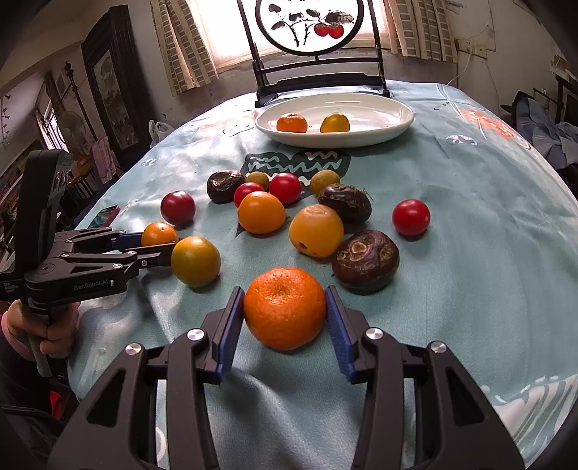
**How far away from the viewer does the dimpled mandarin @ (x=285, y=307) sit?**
The dimpled mandarin @ (x=285, y=307) has a depth from the camera of 4 inches.

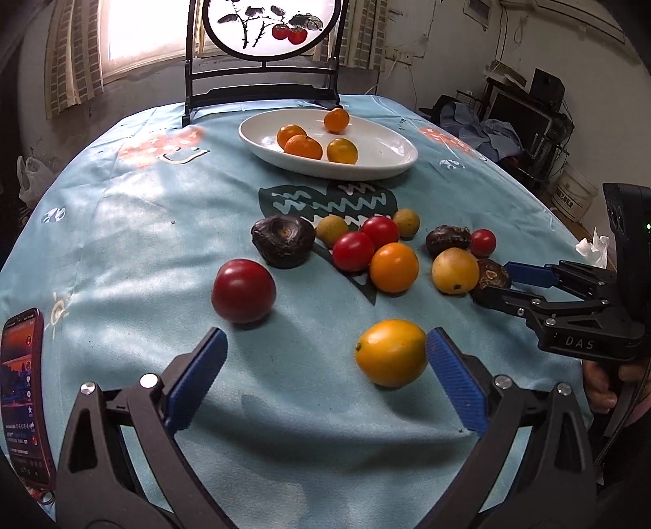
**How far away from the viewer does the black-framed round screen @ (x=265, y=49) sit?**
The black-framed round screen @ (x=265, y=49) has a depth from the camera of 16 inches.

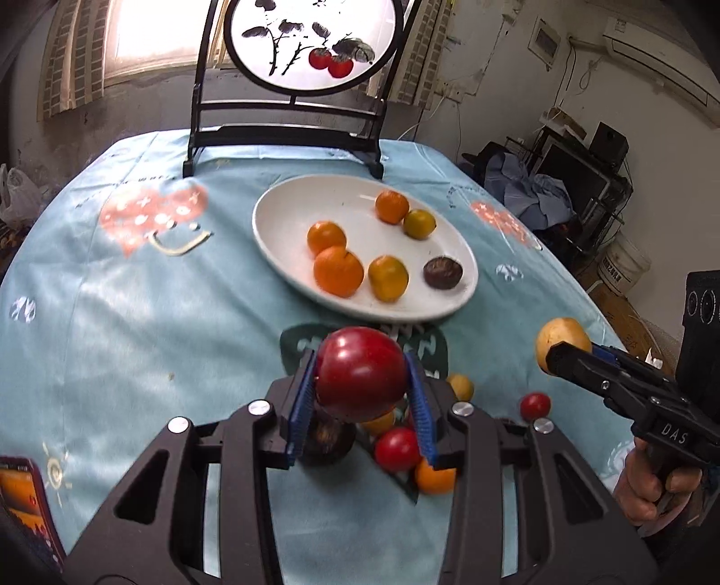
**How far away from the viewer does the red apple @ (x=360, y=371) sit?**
The red apple @ (x=360, y=371) has a depth from the camera of 4 inches.

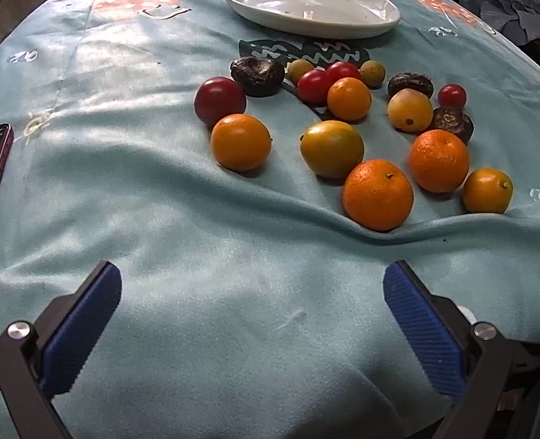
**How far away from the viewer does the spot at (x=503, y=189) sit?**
The spot at (x=503, y=189) has a depth from the camera of 7 inches.

